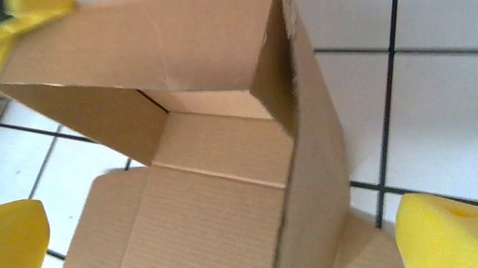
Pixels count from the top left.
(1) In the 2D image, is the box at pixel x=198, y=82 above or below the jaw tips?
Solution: above
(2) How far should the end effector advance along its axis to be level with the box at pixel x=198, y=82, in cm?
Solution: around 5.2 cm
